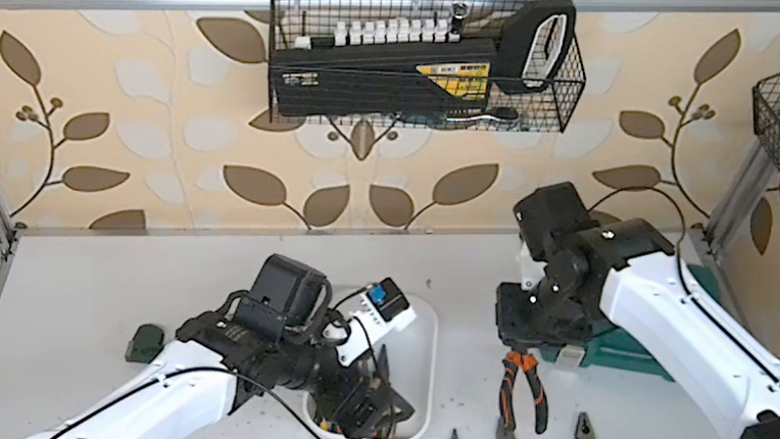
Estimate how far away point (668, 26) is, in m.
0.984
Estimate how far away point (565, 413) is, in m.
1.019
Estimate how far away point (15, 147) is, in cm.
113.7
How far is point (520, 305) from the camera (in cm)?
82.2
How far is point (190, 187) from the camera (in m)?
1.197
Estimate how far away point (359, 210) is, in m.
1.237
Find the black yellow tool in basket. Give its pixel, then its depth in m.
(474, 61), 0.825 m
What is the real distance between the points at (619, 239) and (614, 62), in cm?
48.9
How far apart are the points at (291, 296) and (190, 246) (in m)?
0.591
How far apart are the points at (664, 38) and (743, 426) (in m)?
0.667
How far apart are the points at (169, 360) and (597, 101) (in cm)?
78.2
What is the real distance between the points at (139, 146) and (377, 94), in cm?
42.7
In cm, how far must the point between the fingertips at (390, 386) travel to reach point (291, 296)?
21.0
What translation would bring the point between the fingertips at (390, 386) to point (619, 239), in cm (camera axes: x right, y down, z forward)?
18.0, -14.7, -18.6
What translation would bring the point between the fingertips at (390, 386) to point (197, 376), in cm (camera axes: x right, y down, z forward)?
-17.7, -3.4, -24.7
